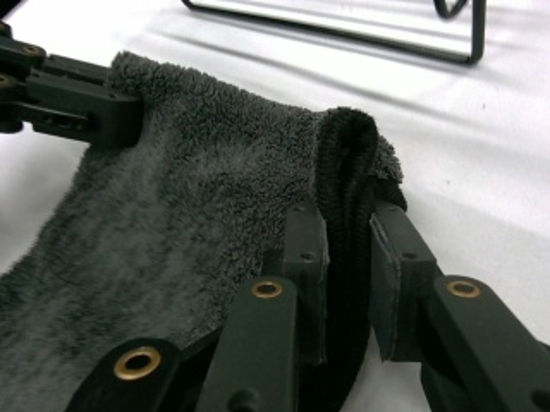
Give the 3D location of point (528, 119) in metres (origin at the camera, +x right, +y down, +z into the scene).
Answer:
(0.087, -0.030, 0.121)

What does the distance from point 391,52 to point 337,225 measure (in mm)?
111

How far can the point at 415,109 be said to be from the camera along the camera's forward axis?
14.3cm

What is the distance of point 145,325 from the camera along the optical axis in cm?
10.4

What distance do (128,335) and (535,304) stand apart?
0.111m

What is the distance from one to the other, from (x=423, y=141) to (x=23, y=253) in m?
0.204

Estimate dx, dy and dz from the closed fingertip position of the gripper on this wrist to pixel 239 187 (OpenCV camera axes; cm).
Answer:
(-3.0, -1.2, 0.5)

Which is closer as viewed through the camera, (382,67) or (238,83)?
(382,67)

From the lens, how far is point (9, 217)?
0.227m

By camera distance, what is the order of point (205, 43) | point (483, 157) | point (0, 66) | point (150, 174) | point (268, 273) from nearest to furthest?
1. point (268, 273)
2. point (483, 157)
3. point (150, 174)
4. point (0, 66)
5. point (205, 43)

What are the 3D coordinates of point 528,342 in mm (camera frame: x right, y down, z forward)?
(37, 20, 51)

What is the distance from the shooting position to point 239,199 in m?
0.113

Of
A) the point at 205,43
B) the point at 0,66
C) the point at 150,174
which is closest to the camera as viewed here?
the point at 150,174

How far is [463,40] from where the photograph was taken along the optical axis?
148 millimetres

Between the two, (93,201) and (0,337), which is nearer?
(0,337)

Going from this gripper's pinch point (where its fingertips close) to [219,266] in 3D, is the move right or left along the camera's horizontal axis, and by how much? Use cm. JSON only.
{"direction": "left", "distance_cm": 3.4}

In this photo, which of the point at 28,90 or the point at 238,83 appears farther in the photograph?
the point at 238,83

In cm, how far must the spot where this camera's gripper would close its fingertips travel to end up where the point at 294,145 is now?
2.8

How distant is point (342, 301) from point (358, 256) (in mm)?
11

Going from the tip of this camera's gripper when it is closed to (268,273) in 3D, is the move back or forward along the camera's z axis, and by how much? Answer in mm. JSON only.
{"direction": "back", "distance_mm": 33}

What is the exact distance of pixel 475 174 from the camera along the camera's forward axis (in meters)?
0.120

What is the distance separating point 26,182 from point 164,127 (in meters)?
0.134

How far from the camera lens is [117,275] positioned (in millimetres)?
124

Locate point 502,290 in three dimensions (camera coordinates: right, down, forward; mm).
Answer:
(65, 24, 101)

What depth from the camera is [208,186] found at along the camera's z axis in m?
0.125

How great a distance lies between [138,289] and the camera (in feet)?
0.377

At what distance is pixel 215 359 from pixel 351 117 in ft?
0.205
